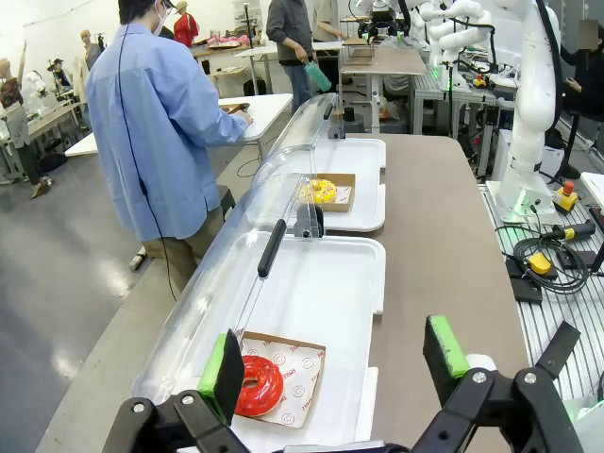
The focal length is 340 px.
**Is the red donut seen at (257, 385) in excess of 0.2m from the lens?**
yes

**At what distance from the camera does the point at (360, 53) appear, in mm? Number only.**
2450

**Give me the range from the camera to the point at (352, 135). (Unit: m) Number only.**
1.134

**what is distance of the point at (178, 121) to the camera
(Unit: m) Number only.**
0.845

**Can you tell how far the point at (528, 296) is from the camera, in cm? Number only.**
68.0

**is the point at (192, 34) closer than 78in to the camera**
no

